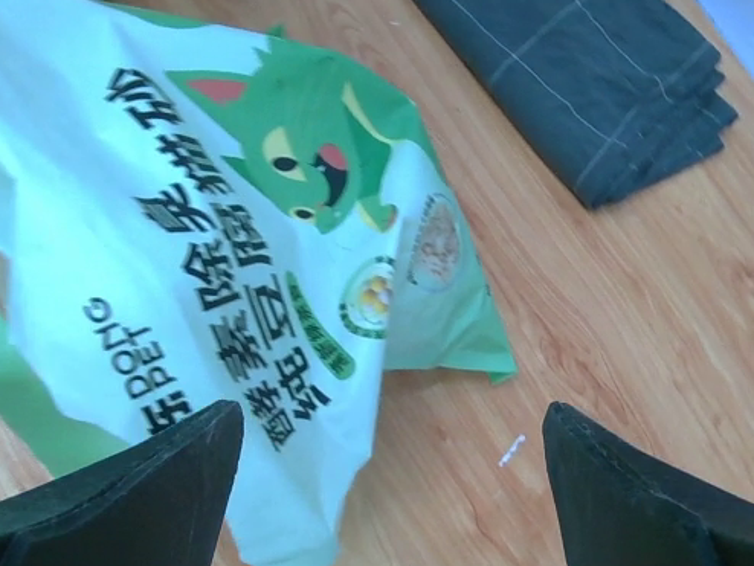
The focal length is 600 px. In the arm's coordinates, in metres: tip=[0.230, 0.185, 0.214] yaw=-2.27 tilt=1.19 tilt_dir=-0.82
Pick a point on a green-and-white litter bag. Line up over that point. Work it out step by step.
Green-and-white litter bag: at (219, 214)
Going straight down, the gripper lands at: (329, 457)
Offset right in the picture ≈ -0.050 m
Offset up in the picture ≈ 0.084 m
Picture right, in the arm's axes = (cos(yaw), sin(yaw)) = (cos(-2.27), sin(-2.27)) = (-0.644, -0.765)
Picture up, in the arm's axes = (-sin(yaw), cos(yaw)) = (0.765, -0.644)
Move = offset right · picture right + offset up · picture up = -0.050 · (-0.644, -0.765) + 0.084 · (0.765, -0.644) = (0.096, -0.016) m
Goal = tip + move = (0.230, 0.185) + (0.096, -0.016) = (0.326, 0.169) m
Length of the move = √(0.096² + (-0.016)²) = 0.097 m
Already lined up (within 0.02 m)? 0.097 ≥ 0.02, so no
